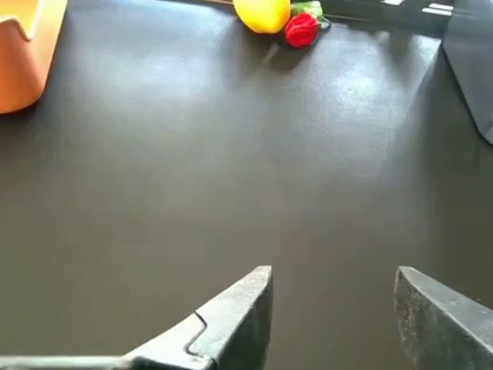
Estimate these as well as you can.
In the camera view, is neither 'the gripper is left of the yellow lemon at 264,22' nor 'the yellow lemon at 264,22 is right of the gripper' false? Answer: No
From the camera's view, which way would the yellow lemon at 264,22 have to be slid to move it toward the gripper, right or left? Answer: Right
